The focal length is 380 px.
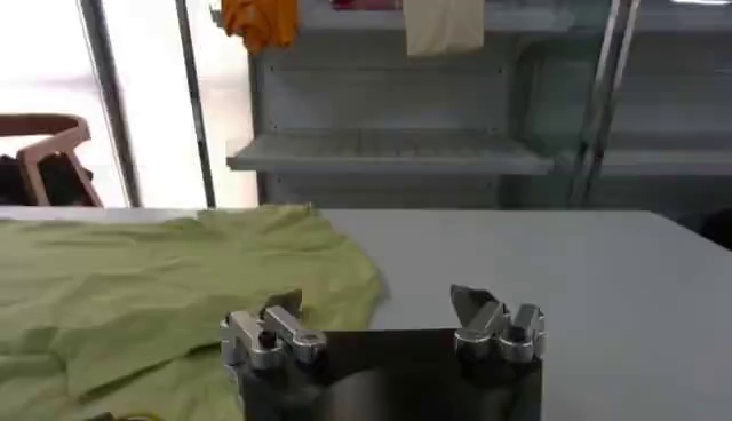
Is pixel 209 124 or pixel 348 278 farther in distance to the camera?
pixel 209 124

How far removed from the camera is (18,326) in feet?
0.956

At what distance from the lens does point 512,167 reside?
3.422ft

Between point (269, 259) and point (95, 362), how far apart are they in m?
0.170

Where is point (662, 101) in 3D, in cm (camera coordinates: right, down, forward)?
(101.9, -40.6, 130.5)

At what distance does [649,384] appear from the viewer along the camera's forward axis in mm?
246

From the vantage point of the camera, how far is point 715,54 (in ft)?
4.067

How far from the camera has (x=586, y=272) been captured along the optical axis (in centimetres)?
37.6

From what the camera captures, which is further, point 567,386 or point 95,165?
point 95,165

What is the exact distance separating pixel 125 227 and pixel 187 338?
0.259 m

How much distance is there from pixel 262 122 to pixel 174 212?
93.0 centimetres

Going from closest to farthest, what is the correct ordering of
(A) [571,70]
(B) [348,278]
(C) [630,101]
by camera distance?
(B) [348,278] < (A) [571,70] < (C) [630,101]

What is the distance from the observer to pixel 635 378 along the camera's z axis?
251 millimetres

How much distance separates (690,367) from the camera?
10.25 inches

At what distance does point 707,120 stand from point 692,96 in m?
0.111

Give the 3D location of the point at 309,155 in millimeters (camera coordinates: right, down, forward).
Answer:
(-171, -176, 1062)

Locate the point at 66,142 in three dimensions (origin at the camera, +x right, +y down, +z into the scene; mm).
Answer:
(-1108, -275, 1367)

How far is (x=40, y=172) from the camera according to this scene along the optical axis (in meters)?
1.355

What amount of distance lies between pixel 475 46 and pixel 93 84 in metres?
1.603

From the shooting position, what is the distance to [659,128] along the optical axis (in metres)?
1.337

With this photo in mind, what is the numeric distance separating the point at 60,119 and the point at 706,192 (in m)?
2.557

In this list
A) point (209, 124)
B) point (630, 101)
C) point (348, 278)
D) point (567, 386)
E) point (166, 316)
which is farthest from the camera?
point (209, 124)

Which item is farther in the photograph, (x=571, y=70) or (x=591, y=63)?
(x=571, y=70)
